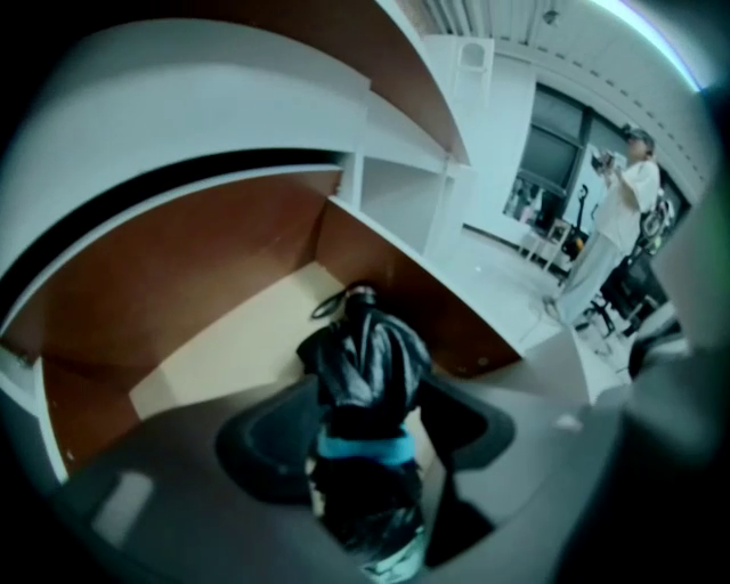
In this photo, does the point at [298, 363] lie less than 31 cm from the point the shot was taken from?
yes
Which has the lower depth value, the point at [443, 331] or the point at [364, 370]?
point at [364, 370]
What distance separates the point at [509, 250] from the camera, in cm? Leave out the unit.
195.8
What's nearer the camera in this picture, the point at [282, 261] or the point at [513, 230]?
point at [282, 261]
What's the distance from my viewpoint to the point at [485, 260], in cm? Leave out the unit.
153.3
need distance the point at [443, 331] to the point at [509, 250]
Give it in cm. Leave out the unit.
266.2
